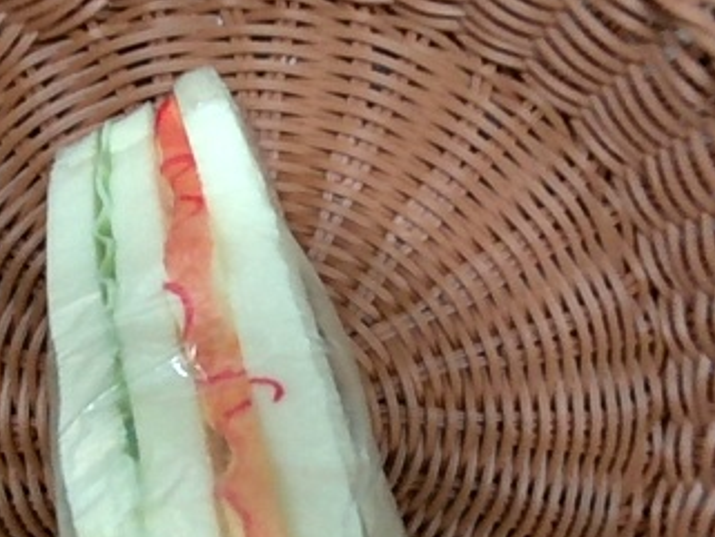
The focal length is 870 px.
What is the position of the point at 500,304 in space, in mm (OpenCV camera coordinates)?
(37, 9, 229)

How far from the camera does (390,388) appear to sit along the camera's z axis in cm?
23.4

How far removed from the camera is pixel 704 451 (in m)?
0.23

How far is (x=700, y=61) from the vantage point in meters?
0.18

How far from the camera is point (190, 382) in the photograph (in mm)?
149

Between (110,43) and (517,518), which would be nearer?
(110,43)

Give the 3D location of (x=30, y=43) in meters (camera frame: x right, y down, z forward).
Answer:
(-0.081, -0.056, 0.212)

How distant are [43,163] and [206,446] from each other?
0.11m

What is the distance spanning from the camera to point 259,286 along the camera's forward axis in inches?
6.26

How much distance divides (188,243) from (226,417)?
39mm

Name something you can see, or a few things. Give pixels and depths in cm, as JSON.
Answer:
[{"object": "basket weave", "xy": [613, 190], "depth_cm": 22.9}, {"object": "sandwich", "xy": [214, 415], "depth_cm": 14.5}]

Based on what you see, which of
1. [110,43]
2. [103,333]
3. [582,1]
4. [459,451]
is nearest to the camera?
[103,333]

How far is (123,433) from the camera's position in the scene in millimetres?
146

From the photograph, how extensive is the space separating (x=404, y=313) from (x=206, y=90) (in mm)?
79

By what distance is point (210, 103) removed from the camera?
7.39 inches

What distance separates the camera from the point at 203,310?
15.8cm

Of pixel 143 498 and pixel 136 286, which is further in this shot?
pixel 136 286

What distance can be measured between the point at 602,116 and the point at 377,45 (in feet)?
0.19
